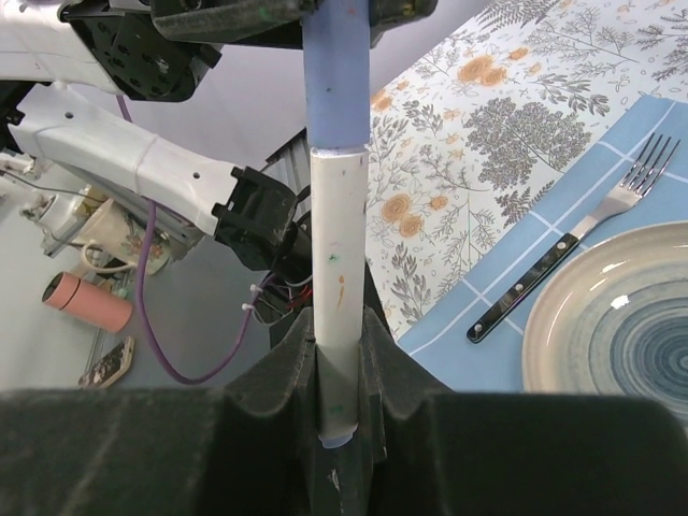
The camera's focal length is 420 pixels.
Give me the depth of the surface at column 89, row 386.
28.4 inches
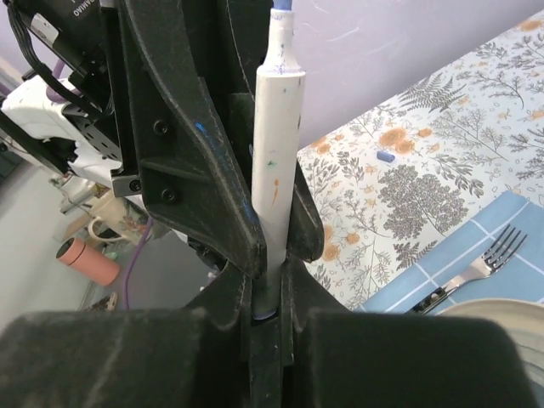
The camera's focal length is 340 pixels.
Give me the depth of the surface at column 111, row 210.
31.0 inches
